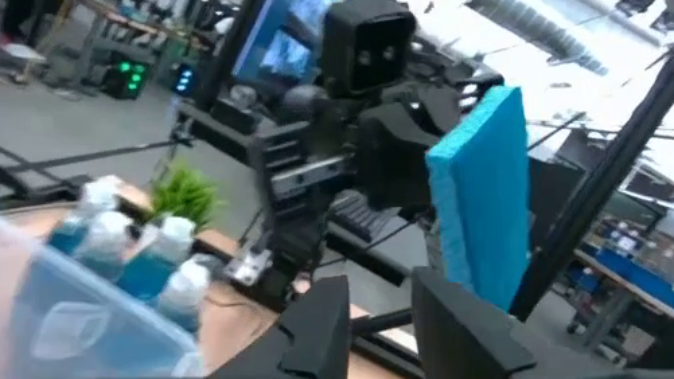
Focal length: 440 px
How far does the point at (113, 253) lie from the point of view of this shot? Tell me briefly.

Somewhere near 0.373 m.

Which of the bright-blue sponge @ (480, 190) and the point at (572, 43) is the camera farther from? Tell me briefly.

The point at (572, 43), I'd say.

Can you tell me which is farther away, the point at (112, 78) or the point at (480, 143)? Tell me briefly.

The point at (112, 78) is the farther one.

